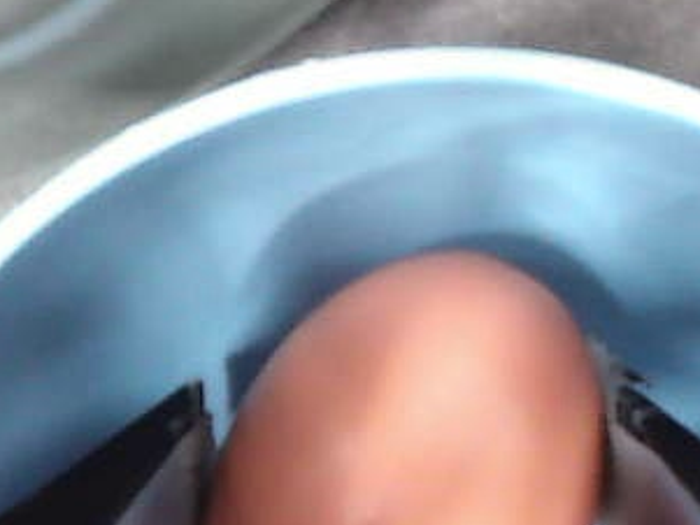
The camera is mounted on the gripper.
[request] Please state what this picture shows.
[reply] The picture shows a smooth, rounded object resembling an egg between the dark tips of a gripper, with a round, white-rimmed container around it.
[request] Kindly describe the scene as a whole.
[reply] A close and rather blurred view shows a smooth, reddish-brown, egg-shaped object in front of the interior of a round container with a pale rim. Dark gripper tips are visible on either side of the object. Beyond the rim lies a greyish, indistinct background.
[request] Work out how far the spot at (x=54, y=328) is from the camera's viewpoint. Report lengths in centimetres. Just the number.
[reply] 10.9
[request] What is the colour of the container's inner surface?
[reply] The inner surface of the container is blue.
